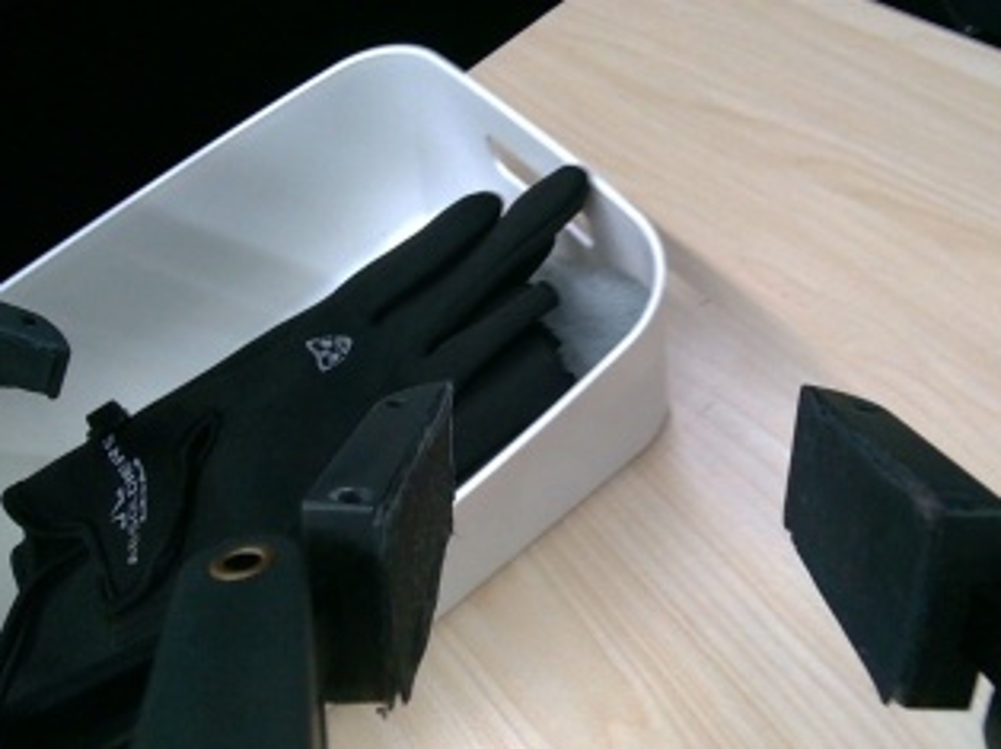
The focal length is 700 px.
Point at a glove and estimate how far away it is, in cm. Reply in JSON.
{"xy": [189, 473], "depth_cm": 20.7}
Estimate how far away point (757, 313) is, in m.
0.30
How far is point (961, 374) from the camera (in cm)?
27.2
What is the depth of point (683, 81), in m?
0.39
